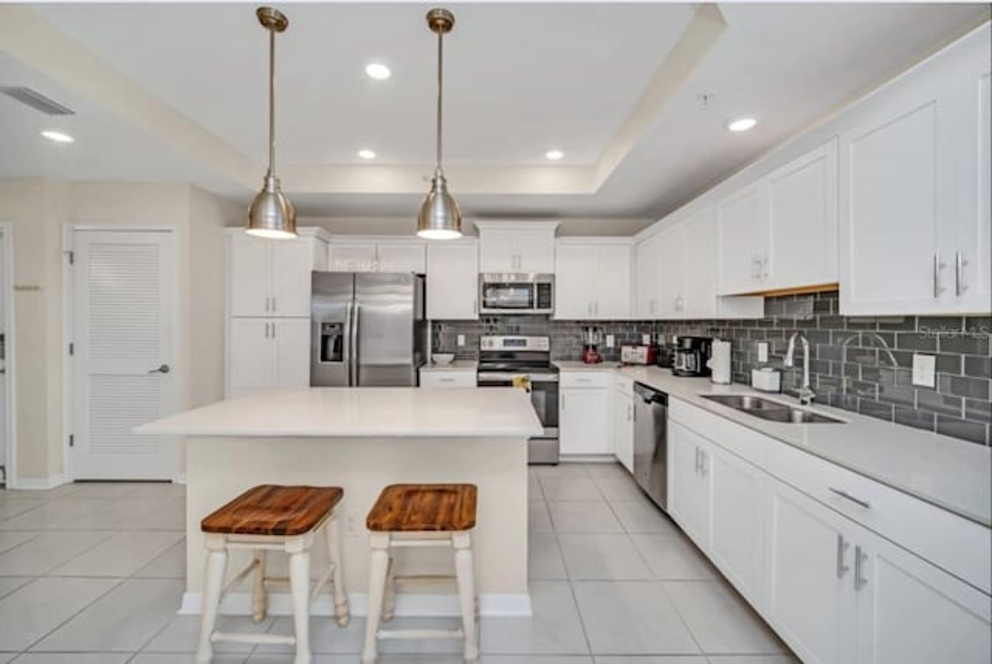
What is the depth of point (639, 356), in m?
4.379
